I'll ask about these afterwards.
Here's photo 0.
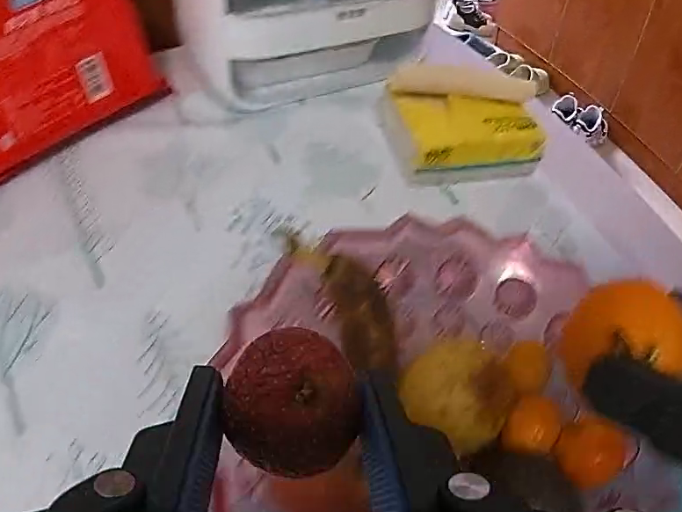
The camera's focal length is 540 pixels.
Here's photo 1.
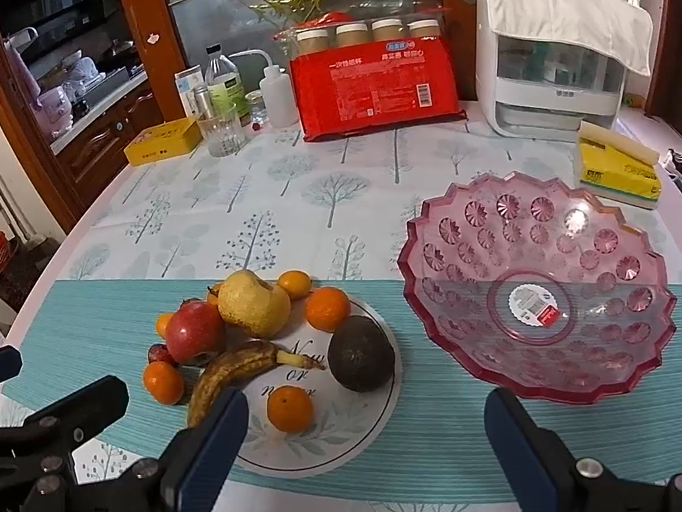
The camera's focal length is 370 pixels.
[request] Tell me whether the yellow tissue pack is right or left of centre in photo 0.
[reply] right
